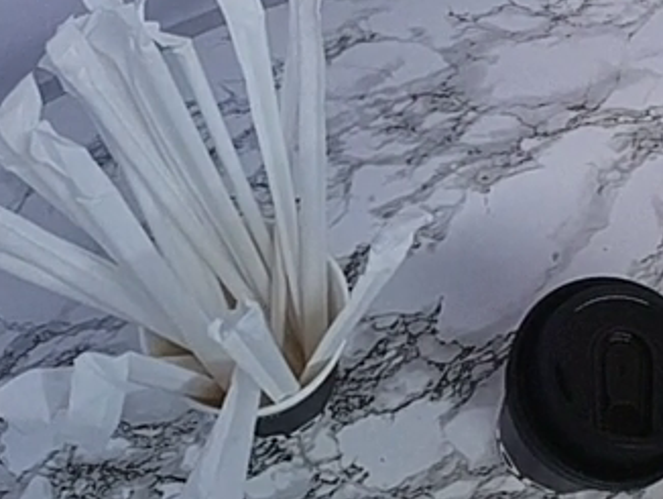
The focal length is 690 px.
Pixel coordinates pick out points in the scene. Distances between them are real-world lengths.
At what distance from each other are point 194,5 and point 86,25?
0.337 m

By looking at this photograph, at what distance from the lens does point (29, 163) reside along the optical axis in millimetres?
179

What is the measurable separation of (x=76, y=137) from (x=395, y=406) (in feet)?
0.963

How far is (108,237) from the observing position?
202 millimetres

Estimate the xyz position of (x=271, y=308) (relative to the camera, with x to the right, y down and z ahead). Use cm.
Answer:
(-2.6, 2.5, 29.3)

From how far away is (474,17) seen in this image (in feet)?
1.647

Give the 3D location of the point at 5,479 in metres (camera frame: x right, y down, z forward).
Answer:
(-0.192, 0.131, 0.355)

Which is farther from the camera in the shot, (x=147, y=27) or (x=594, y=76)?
(x=594, y=76)

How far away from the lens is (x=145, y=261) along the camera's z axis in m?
0.215

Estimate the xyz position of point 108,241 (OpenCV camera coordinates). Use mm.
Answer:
(-69, -3, 206)

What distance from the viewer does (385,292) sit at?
39.8 centimetres

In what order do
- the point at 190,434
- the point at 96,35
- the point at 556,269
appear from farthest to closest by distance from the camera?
the point at 556,269, the point at 190,434, the point at 96,35

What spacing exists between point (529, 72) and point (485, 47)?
0.126ft

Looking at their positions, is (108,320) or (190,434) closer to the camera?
(190,434)

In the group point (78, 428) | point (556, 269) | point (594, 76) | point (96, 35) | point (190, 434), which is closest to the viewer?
point (78, 428)

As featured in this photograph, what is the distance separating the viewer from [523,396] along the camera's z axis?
0.252m

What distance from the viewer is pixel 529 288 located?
1.290 feet

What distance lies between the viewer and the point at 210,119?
0.823ft

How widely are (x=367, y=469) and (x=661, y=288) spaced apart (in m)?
0.211

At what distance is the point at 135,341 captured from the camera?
0.390 m

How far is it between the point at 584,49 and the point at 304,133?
326 mm

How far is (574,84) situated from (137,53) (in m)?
0.351
